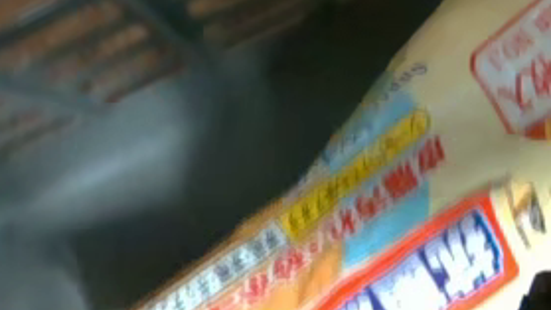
**Is it more than 0.1 meters from the camera to the yellow snack bag at (439, 198)? True or false?**
true

**Is it more than 0.06 meters from the camera to point (457, 89)? True or false?**
true

**Is it more than 0.13 meters from the camera to point (12, 239)? True or false?**
true

**Is it more than 0.5 meters from the camera to point (220, 182)? True or false?**
false

